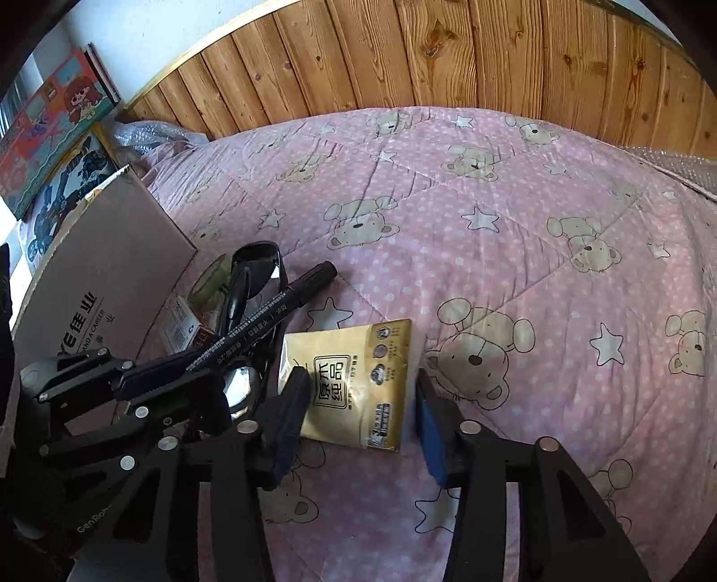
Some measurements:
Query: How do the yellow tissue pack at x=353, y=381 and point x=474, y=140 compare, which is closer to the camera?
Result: The yellow tissue pack at x=353, y=381
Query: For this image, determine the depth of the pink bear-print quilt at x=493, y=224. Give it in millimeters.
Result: 178 millimetres
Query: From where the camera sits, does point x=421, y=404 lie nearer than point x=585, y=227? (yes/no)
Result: Yes
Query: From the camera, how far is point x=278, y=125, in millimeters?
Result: 388 millimetres
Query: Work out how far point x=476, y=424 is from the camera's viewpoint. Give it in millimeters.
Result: 76 millimetres
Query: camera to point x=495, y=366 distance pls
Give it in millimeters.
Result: 129 millimetres
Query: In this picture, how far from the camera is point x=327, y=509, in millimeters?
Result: 110 millimetres
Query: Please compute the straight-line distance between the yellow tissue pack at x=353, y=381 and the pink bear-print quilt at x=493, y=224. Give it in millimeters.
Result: 151 millimetres
